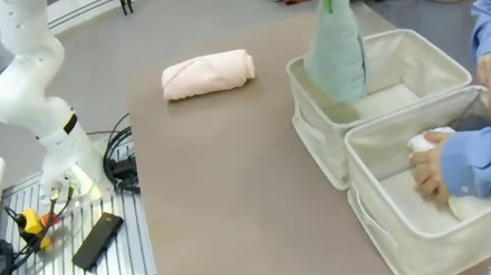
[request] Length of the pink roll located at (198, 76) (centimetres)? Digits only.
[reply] 22.0
